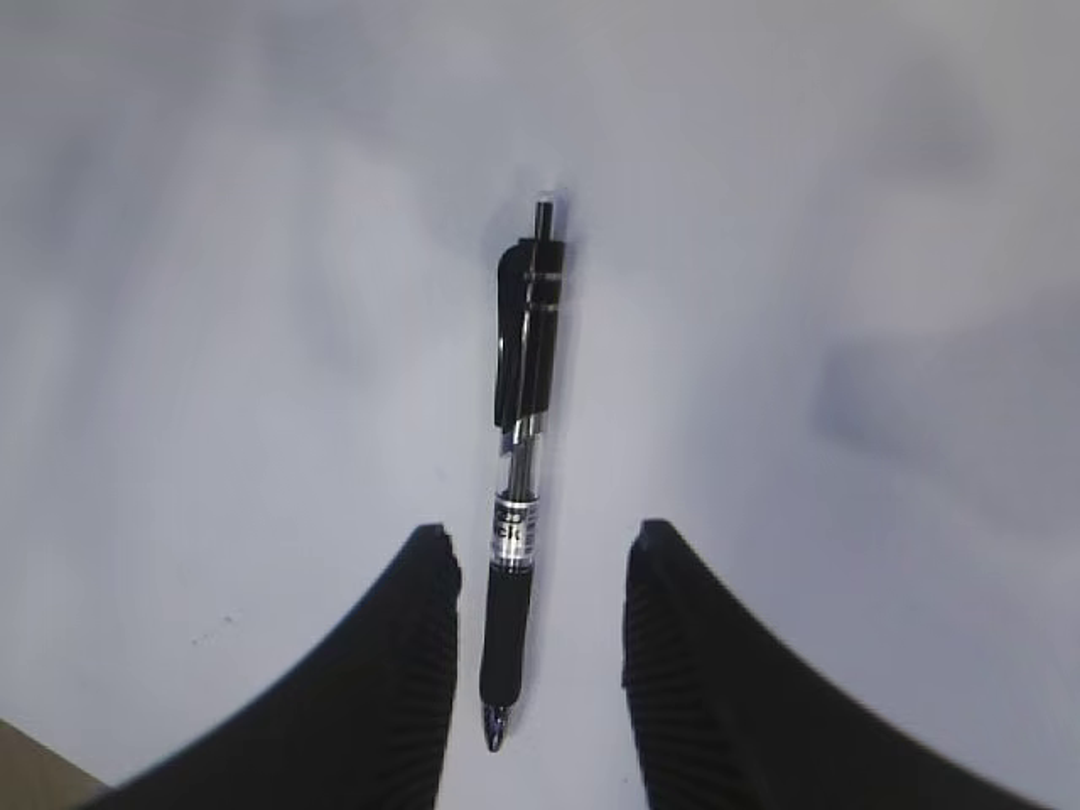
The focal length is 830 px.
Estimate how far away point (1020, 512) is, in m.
0.199
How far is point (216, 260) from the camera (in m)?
0.226
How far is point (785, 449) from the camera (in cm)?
20.6
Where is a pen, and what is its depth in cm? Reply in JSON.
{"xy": [530, 269], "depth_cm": 19.9}
